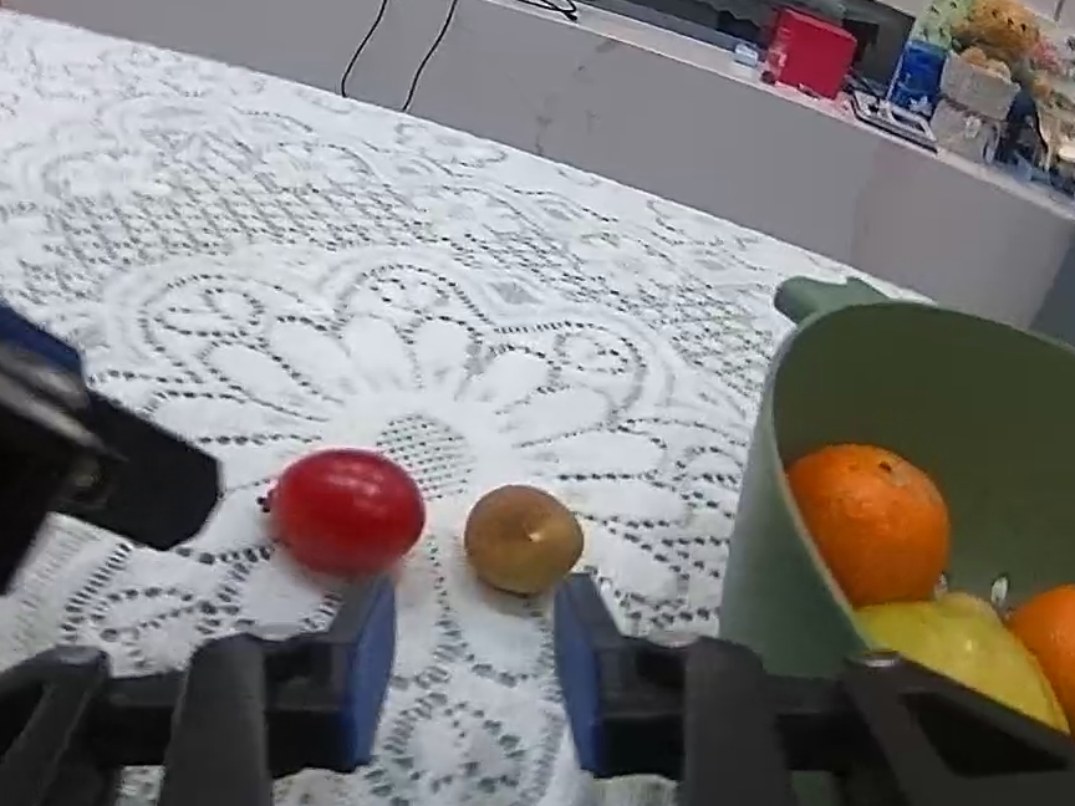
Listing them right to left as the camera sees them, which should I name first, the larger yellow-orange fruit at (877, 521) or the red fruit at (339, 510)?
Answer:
the larger yellow-orange fruit
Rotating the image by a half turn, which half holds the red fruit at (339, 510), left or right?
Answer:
right
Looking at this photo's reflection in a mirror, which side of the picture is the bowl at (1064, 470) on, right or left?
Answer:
left
